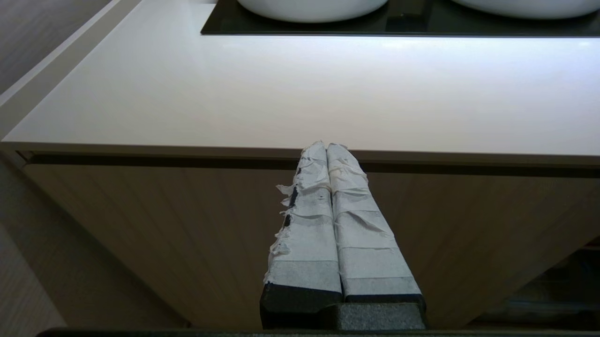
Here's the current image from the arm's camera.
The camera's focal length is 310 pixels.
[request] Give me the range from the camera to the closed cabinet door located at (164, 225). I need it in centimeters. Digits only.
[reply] 48
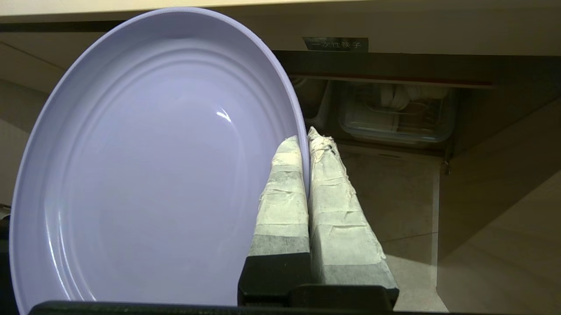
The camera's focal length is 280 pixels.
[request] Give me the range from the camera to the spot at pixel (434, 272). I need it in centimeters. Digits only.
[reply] 93
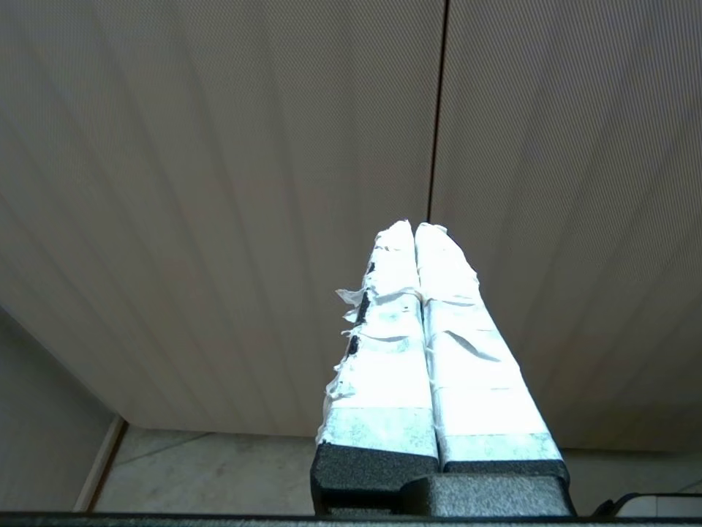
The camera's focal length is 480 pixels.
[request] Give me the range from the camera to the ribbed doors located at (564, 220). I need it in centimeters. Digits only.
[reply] 34
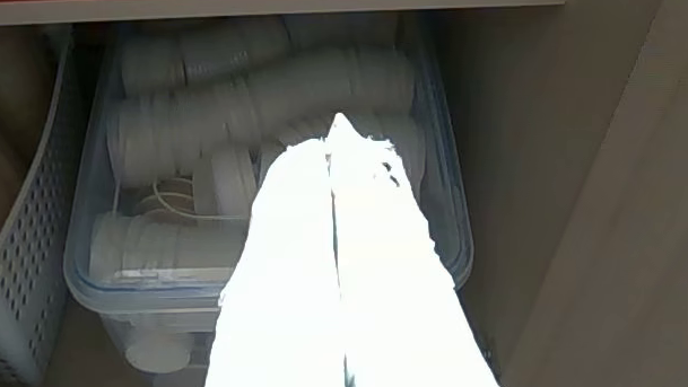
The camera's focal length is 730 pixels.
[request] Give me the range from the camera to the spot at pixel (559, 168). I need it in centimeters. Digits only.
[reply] 43
